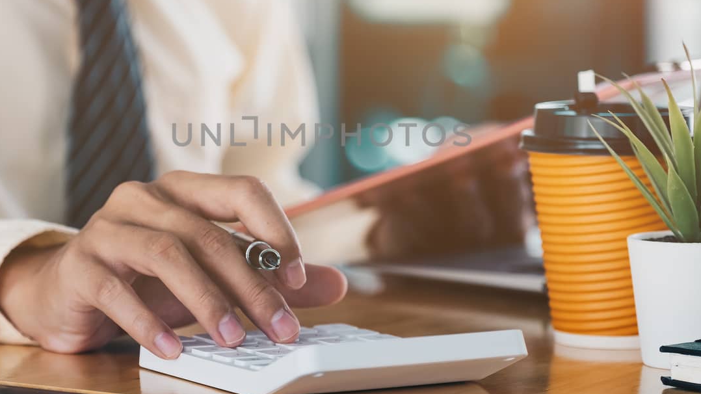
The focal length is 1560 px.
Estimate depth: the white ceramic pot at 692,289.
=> 27.3 in
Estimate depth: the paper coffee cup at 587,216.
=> 29.5 in
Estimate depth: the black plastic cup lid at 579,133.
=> 29.3 in
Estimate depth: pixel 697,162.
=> 27.7 in
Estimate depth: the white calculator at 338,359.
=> 24.9 in
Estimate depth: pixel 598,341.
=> 29.5 in
